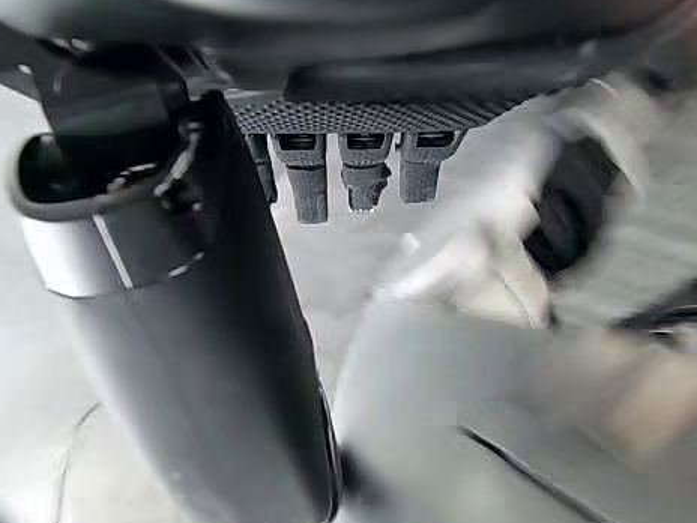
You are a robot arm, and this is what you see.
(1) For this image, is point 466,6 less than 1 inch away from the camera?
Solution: No.
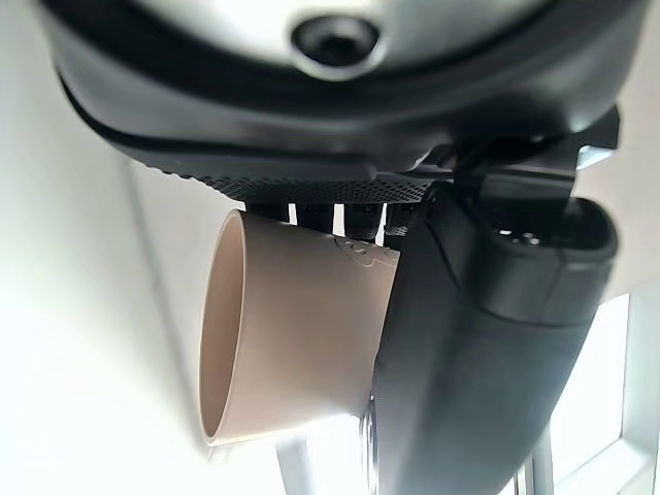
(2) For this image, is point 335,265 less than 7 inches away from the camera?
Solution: Yes.
